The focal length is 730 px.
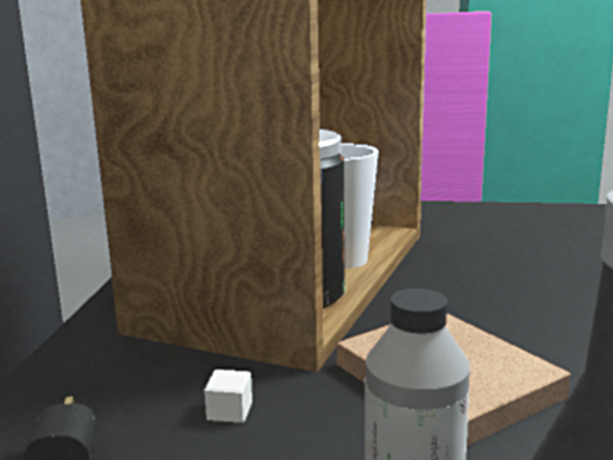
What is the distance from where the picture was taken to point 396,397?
38.6cm

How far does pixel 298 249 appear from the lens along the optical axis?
0.540m

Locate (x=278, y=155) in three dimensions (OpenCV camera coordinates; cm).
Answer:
(-2.0, -5.4, 52.2)

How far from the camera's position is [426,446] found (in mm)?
391

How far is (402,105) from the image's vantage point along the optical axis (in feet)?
2.650

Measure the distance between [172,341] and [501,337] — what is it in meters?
0.277

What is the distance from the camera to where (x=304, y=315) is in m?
0.556

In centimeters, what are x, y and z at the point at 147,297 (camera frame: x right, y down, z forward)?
(-13.5, 5.7, 61.0)

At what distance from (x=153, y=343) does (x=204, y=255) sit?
0.333ft

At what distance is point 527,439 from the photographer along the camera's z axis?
1.585ft

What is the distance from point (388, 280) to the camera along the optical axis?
2.427 feet

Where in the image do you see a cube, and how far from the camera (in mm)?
[229,397], 496 mm

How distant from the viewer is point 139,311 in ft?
2.027

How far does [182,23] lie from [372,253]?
13.66 inches
